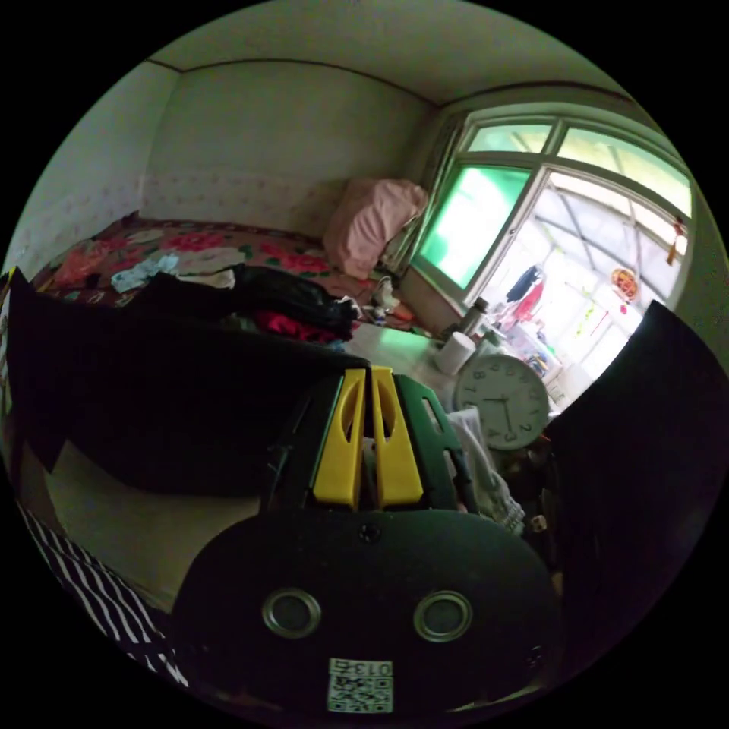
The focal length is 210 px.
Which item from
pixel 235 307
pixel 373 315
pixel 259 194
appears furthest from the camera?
pixel 259 194

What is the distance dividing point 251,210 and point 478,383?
8.590 ft

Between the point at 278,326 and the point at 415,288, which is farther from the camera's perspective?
the point at 415,288

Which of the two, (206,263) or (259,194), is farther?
(259,194)

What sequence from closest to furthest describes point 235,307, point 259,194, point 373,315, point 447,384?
point 235,307 → point 447,384 → point 373,315 → point 259,194

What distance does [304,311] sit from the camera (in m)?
0.544

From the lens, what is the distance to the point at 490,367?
706 mm

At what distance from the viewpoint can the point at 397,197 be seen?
1391 mm

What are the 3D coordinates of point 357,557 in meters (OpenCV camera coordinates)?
(-0.003, 0.044, 0.039)

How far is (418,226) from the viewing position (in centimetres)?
157.9

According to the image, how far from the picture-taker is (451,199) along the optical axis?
1.442m

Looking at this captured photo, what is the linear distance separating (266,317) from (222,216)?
2.326 metres

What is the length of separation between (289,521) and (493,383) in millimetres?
789

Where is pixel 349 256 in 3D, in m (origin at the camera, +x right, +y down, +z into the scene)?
(-0.149, -0.945, 1.604)

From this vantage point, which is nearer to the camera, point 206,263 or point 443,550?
point 443,550

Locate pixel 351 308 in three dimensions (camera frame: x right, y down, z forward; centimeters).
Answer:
(-4.9, -19.5, 64.1)

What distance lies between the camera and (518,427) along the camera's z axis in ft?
1.927

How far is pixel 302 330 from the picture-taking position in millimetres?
562

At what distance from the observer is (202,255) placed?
1.093 m

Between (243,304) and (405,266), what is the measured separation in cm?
156.8

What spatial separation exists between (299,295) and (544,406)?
862mm

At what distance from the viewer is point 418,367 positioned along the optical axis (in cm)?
83.7

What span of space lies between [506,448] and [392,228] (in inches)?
69.17
